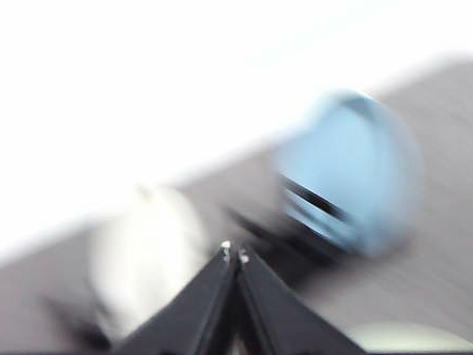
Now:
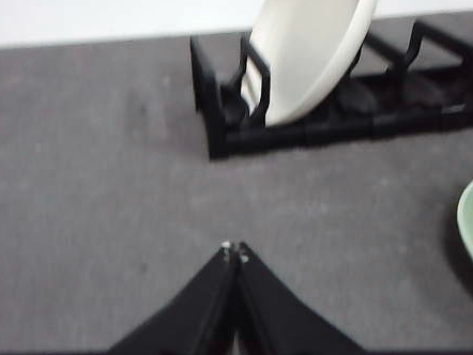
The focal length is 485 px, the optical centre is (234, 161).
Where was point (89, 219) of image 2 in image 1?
out of view
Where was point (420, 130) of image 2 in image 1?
hidden
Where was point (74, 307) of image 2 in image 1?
out of view
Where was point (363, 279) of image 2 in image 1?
out of view
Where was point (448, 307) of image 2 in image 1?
out of view
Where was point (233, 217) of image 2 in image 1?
out of view
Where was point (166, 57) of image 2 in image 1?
[19, 279]
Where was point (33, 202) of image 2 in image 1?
out of view
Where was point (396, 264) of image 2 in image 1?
out of view
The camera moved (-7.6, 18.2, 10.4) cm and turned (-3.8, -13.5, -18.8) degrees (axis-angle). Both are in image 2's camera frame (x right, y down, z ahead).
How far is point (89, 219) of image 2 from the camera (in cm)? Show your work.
Match in image 1: out of view, so can't triangulate
Depth ≈ 35.6 cm
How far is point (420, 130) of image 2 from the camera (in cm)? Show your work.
Match in image 1: hidden, so can't triangulate
Depth ≈ 45.3 cm
